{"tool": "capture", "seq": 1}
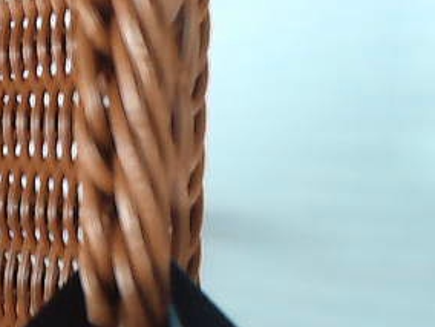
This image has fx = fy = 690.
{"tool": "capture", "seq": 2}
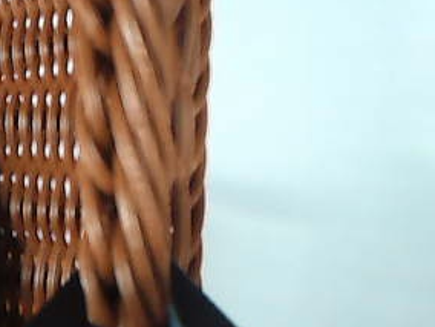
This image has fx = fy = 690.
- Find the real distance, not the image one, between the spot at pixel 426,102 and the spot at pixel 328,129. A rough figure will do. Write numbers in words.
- Four centimetres.
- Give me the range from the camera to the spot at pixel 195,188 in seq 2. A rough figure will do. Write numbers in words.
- Fifteen centimetres.
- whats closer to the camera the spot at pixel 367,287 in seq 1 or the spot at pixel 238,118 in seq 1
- The spot at pixel 367,287 in seq 1.
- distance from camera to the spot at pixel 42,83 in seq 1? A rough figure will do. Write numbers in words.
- Twenty centimetres.
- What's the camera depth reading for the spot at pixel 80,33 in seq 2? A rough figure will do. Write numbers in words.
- Eleven centimetres.
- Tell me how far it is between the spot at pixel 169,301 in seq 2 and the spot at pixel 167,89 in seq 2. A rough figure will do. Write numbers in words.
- Three centimetres.
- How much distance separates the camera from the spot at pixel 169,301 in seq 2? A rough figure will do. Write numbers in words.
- Eleven centimetres.
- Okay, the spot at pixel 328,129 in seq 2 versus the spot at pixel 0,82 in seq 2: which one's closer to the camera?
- The spot at pixel 0,82 in seq 2.
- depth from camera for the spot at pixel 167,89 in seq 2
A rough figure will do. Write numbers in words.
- Eleven centimetres.
